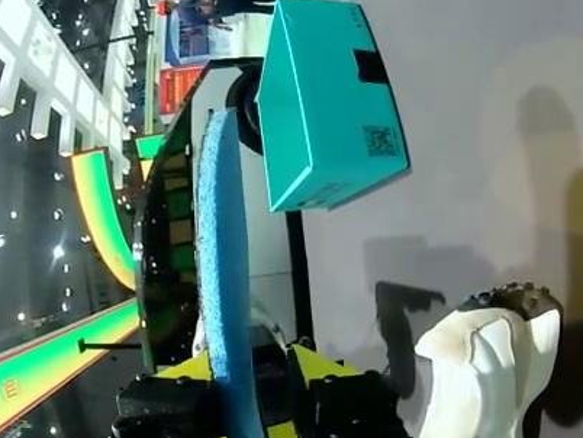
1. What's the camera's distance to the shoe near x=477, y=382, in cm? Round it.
16 cm or so.
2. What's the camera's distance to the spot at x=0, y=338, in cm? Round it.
317 cm or so.
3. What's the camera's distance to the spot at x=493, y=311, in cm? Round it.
18 cm or so.
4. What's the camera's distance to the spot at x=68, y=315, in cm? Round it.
501 cm or so.
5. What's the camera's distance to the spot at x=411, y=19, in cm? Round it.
31 cm or so.
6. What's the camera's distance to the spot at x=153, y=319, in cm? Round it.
247 cm or so.
